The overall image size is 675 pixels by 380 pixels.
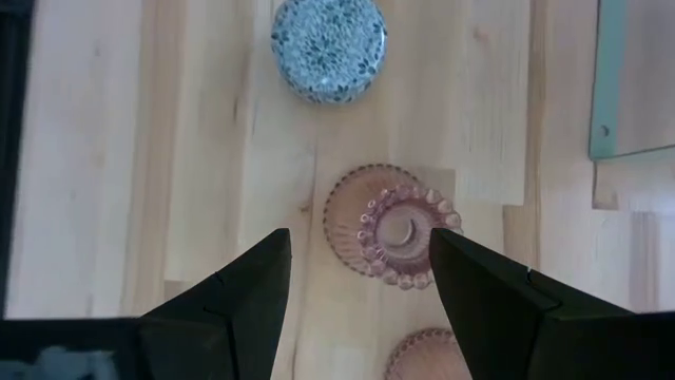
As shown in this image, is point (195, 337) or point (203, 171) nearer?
point (195, 337)

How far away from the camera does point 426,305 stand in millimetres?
214

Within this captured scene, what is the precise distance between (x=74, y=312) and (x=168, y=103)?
14.3 cm

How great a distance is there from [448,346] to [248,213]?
0.149m

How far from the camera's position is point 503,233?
0.215 metres

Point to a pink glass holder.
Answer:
(390, 224)

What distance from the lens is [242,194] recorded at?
0.711ft

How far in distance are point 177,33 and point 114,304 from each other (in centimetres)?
17.6

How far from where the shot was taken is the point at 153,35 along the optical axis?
0.220 m

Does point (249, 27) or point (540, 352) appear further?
point (249, 27)

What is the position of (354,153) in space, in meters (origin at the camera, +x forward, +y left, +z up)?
(0.218, -0.012, 0.024)

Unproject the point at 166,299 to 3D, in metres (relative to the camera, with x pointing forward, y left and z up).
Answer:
(0.214, 0.106, -0.067)

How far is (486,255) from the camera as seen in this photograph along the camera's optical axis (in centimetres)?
8.6

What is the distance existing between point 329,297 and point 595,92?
214 millimetres

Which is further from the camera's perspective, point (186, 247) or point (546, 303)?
point (186, 247)

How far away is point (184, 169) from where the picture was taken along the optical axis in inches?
8.54

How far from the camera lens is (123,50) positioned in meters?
0.219

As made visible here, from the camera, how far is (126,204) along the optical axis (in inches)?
8.50
